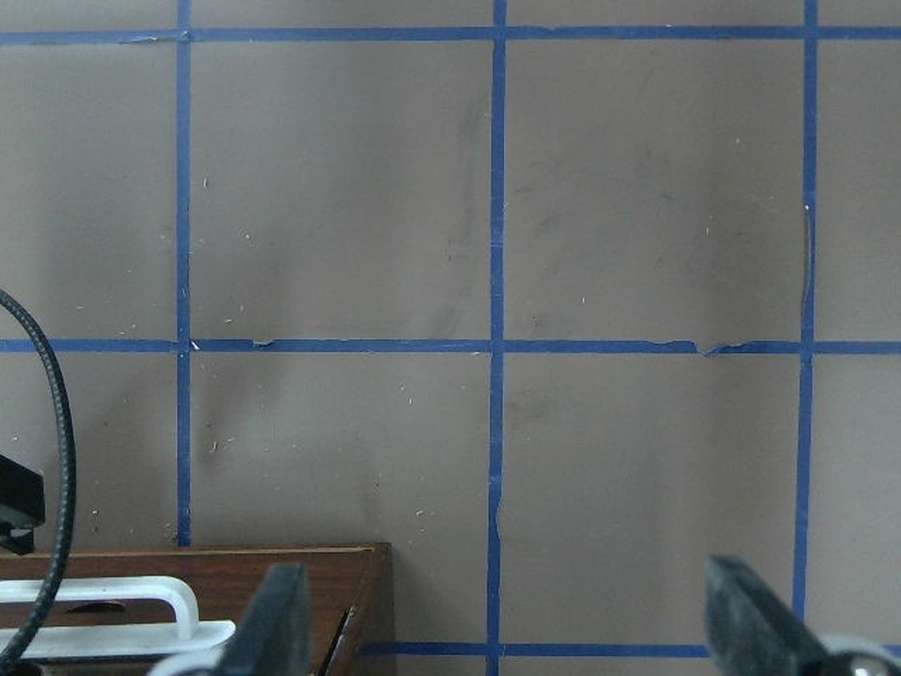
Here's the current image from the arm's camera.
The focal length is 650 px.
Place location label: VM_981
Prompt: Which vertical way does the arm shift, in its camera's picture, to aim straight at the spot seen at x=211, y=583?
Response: down

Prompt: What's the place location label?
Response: VM_981

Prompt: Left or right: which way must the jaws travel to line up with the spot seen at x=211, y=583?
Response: left

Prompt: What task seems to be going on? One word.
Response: Unclear

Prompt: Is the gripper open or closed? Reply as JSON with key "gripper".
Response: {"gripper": "open"}

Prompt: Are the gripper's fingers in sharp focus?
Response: No, they're blurry

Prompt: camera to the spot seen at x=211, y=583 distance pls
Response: 0.461 metres

